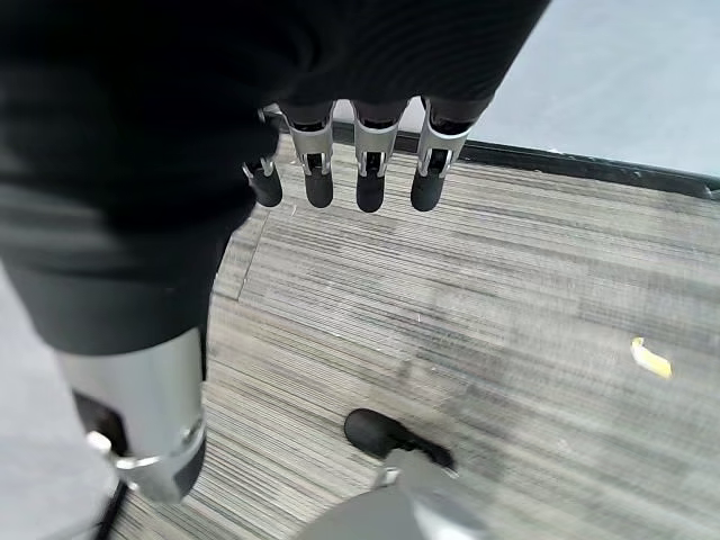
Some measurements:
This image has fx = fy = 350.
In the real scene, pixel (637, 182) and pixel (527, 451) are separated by 17.0 inches, point to point.
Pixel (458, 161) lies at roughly 24.4 inches from the camera.
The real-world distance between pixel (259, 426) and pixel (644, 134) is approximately 30.9 inches.
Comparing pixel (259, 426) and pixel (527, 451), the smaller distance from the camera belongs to pixel (527, 451).
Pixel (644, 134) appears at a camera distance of 19.8 inches.
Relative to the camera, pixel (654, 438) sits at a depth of 19.1 inches.
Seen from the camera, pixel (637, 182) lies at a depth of 20.8 inches.
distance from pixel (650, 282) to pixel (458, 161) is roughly 13.3 inches
